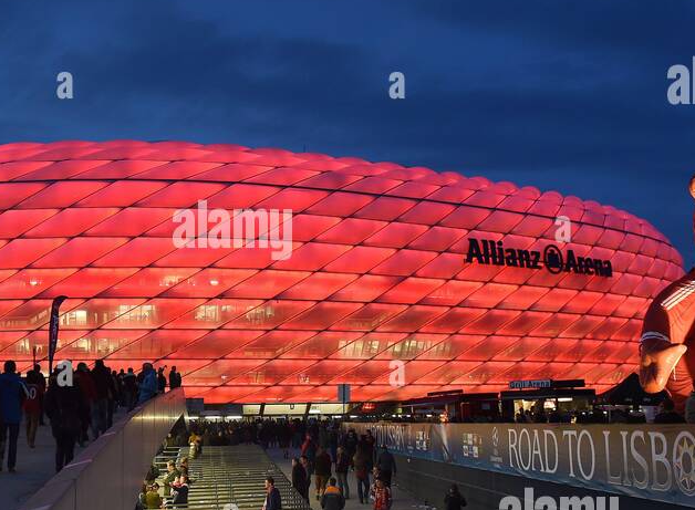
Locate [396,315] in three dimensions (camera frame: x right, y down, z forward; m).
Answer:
(2.87, 3.64, 60.12)

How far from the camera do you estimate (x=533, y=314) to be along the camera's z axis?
66423 mm

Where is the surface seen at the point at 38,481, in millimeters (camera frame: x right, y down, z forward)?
(-3534, 2601, 11075)

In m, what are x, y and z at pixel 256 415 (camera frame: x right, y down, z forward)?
(-5.38, 9.45, 58.41)

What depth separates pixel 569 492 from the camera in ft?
58.1

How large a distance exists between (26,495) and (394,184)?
2113 inches

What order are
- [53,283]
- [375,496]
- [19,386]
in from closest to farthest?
[19,386] → [375,496] → [53,283]

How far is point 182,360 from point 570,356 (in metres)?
28.2

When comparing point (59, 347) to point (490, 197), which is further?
point (490, 197)

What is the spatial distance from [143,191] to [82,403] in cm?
4224

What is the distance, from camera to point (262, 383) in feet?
187

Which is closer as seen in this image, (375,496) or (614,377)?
(375,496)

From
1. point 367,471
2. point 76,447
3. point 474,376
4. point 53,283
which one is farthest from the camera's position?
point 474,376

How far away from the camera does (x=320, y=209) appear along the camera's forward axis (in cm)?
5871

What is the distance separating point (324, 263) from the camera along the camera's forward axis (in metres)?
57.7

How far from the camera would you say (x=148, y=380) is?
943 inches

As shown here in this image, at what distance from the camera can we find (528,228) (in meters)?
68.0

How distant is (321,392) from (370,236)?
9.65 m

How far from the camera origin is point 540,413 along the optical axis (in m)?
38.0

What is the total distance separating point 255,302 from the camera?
5631cm

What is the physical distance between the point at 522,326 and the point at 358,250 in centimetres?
1361

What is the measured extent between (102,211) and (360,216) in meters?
15.3
